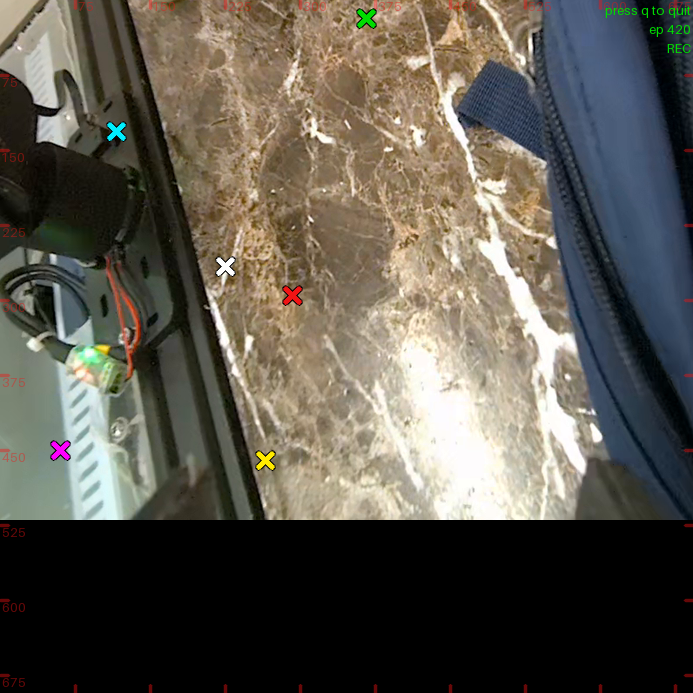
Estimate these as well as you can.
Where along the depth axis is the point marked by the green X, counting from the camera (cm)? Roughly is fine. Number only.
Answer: 34
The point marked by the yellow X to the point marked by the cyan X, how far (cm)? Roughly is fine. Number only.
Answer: 26
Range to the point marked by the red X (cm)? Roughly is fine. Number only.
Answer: 33
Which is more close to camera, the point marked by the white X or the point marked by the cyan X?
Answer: point marked by the white X
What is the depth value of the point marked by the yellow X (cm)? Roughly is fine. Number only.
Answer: 32
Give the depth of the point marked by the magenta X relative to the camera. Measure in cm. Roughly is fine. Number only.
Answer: 41
